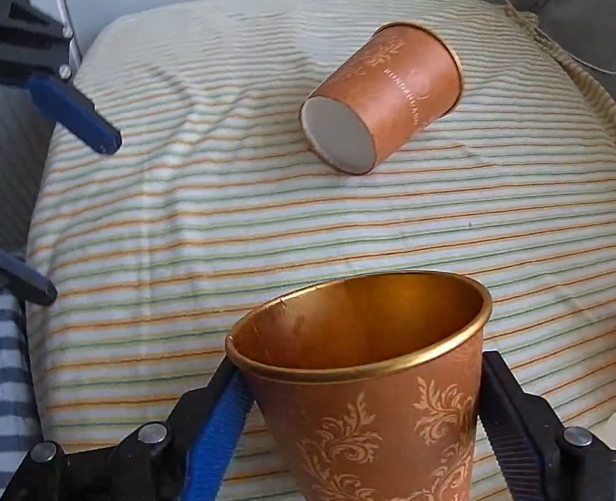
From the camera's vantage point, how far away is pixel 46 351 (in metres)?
0.171

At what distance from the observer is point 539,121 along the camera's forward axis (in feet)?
0.918

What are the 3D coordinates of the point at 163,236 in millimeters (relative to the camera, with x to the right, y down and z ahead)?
(-77, -8, 203)

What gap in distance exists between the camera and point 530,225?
22.6 cm

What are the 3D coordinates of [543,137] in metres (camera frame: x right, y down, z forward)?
(0.187, -0.093, 0.271)

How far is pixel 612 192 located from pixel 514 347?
178 mm

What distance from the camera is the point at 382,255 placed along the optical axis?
20.7cm

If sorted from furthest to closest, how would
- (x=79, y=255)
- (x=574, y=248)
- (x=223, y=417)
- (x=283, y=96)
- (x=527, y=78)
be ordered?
(x=527, y=78)
(x=283, y=96)
(x=574, y=248)
(x=79, y=255)
(x=223, y=417)

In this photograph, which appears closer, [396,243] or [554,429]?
[554,429]

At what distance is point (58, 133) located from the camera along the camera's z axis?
243mm

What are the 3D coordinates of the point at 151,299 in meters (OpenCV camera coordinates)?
(-0.078, 0.024, 0.186)

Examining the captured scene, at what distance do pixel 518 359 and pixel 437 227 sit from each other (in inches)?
3.46

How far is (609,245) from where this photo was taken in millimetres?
223

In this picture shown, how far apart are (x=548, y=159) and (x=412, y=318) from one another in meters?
0.217

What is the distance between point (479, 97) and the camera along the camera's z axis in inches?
11.21

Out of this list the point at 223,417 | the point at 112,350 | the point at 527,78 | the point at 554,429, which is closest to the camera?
the point at 554,429

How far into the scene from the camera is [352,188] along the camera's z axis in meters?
0.228

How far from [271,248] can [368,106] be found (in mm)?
87

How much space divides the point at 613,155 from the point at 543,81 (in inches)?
3.91

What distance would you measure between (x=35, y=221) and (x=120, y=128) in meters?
0.086

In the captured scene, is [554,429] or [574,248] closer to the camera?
[554,429]

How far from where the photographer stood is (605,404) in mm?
167

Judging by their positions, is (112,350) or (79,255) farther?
(79,255)
